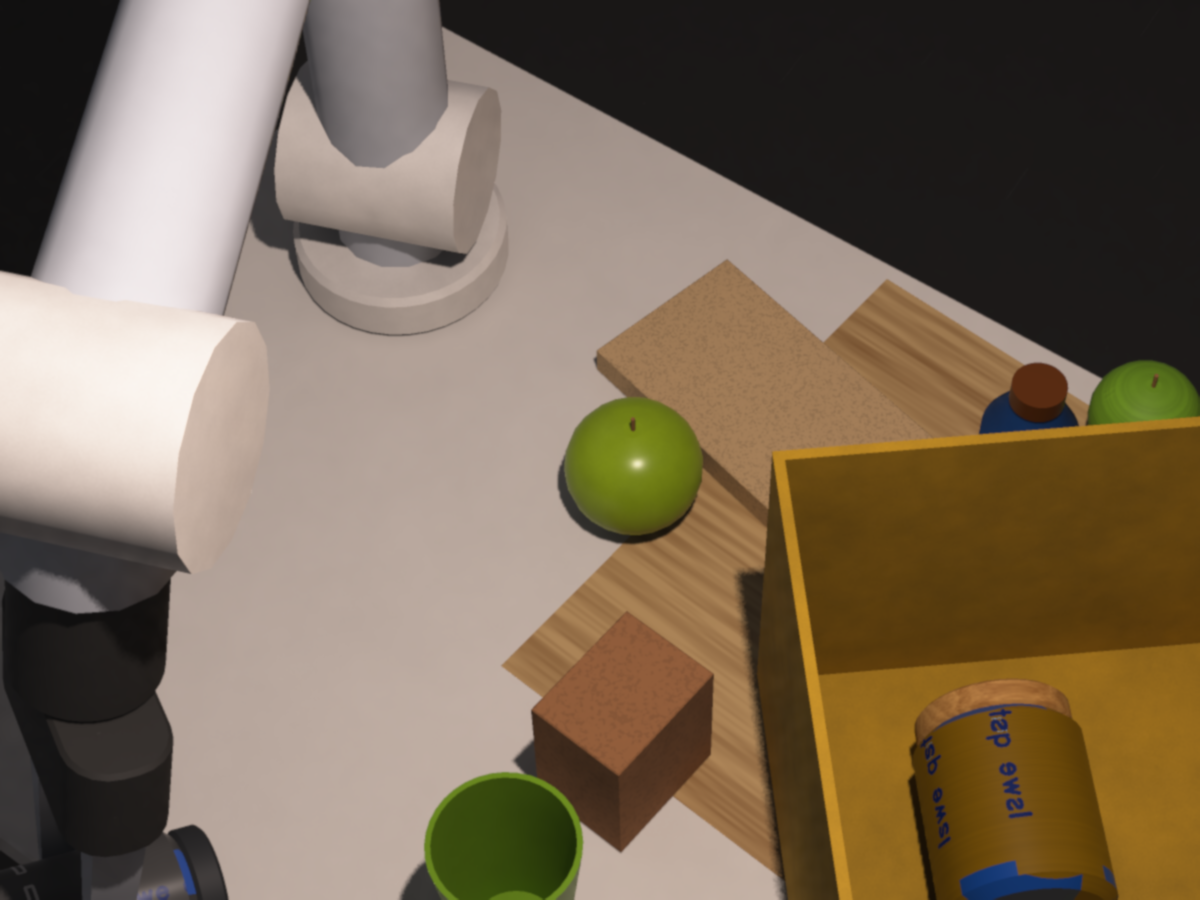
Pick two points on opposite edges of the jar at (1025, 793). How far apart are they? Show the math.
Physical size ≈ 8.7 cm
Edge pixels: (922, 812), (1093, 782)
Apparent size = √((1093 - 922)² + (812 - 782)²) = 174 px
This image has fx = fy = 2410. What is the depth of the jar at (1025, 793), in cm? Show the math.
Depth = focal length × physical size / apparent size = 2410 × 8.7 / 174 = 120.5 cm
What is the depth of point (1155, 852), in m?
1.273
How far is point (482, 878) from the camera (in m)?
1.247
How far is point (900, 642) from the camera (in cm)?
131.5
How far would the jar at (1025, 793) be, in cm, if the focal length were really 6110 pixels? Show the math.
Depth = focal length × physical size / apparent size = 6110 × 8.7 / 174 = 305.5 cm
